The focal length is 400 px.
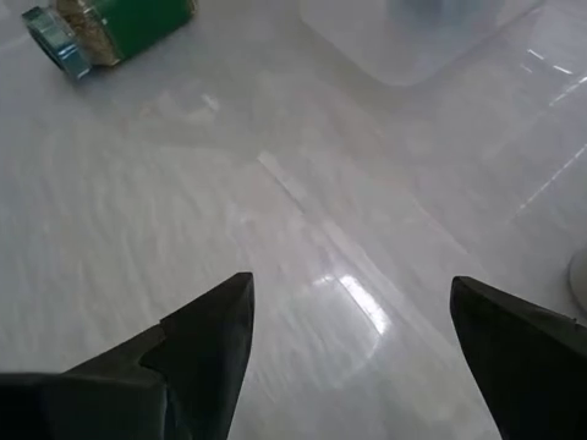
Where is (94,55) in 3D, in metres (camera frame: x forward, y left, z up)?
(0.276, 0.135, 0.112)

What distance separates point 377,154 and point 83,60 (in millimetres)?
205

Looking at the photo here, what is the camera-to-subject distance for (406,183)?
23.2 centimetres

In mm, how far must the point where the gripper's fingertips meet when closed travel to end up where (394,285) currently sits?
103

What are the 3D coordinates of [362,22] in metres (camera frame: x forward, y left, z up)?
(0.302, -0.054, 0.153)

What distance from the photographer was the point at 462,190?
22.6 cm

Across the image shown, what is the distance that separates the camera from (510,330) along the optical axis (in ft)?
0.251

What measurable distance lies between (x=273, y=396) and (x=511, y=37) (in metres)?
0.292

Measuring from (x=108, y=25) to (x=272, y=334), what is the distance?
0.227 meters

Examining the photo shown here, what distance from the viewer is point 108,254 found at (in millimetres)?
230

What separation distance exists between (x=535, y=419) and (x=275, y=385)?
0.135 metres

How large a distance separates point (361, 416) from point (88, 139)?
0.789 ft

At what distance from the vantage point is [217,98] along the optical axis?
0.279 m

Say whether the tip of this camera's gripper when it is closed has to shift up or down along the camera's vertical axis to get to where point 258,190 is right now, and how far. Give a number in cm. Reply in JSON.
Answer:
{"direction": "up", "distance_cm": 3.7}

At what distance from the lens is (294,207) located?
232 mm

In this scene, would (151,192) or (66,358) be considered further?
(151,192)

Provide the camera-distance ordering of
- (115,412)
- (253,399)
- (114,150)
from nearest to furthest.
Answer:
(115,412) < (253,399) < (114,150)

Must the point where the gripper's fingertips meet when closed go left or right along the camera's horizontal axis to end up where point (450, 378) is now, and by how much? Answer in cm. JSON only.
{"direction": "right", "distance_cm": 5.7}

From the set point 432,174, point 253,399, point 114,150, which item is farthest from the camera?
point 114,150

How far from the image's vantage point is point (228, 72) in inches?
11.43

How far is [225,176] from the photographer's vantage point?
247 mm

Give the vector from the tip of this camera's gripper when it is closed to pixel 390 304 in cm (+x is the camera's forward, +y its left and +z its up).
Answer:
(9.1, -3.3, -2.4)

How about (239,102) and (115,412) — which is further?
(239,102)

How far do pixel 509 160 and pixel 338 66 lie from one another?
0.437 feet

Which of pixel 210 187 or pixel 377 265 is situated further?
pixel 210 187

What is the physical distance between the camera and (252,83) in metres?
0.283

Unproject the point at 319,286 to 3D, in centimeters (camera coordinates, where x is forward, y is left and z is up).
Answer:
(20.8, -1.4, -3.5)
